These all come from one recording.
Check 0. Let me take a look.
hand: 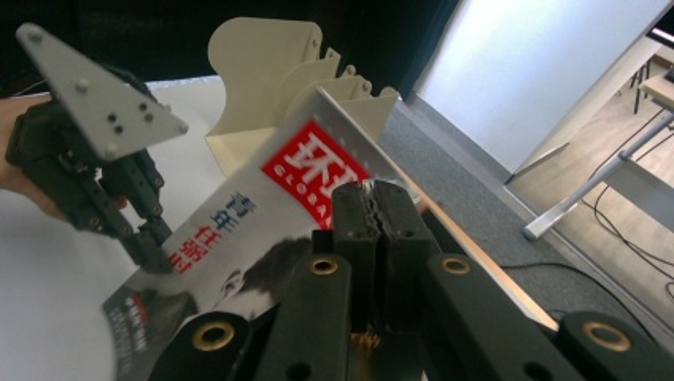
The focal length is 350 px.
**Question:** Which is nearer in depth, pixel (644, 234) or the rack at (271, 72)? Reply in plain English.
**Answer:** From the camera's viewpoint, the closer of pixel (644, 234) and the rack at (271, 72) is the rack at (271, 72).

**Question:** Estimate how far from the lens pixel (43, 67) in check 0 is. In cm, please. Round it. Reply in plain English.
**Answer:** The distance between the lens and pixel (43, 67) in check 0 is 17cm.

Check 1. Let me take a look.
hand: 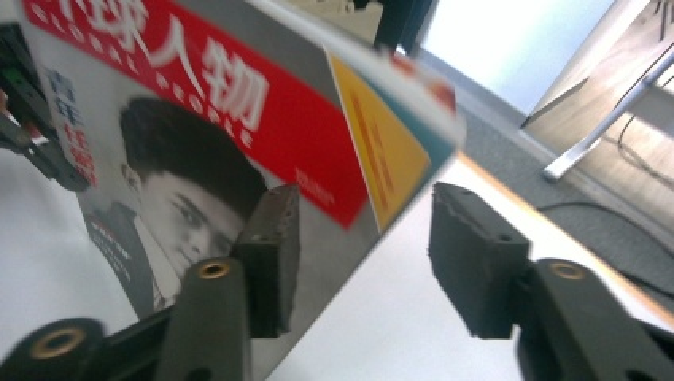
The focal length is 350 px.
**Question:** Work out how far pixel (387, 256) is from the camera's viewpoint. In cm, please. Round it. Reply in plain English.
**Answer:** The photo places pixel (387, 256) at a depth of 36cm.

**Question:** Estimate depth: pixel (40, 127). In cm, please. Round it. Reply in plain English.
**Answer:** Looking through the camera, pixel (40, 127) is about 25cm away.

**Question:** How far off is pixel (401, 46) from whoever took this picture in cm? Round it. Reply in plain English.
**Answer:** The estimated depth of pixel (401, 46) from the camera is 188cm.

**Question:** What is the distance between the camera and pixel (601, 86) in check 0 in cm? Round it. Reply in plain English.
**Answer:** From where the picture was taken, pixel (601, 86) in check 0 is about 149cm away.

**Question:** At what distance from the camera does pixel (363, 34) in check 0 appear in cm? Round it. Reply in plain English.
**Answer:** The depth of pixel (363, 34) in check 0 is 148cm.

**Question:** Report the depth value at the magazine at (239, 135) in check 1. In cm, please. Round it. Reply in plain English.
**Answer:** The z-distance from the camera to the magazine at (239, 135) in check 1 is 14cm.

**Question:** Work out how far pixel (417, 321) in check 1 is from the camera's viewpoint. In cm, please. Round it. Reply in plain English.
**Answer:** Pixel (417, 321) in check 1 is at a depth of 32cm.

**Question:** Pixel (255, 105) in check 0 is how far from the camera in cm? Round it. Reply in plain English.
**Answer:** The camera is separated from pixel (255, 105) in check 0 by 50cm.

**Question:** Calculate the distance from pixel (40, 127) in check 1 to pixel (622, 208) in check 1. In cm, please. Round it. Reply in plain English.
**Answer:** From pixel (40, 127) in check 1 to pixel (622, 208) in check 1 it is 191cm.

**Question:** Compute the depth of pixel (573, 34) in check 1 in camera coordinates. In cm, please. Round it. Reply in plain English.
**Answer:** Pixel (573, 34) in check 1 sits 140cm from the camera.

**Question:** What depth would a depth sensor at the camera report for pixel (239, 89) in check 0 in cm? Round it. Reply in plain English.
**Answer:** Measured from the camera, pixel (239, 89) in check 0 is 46cm away.

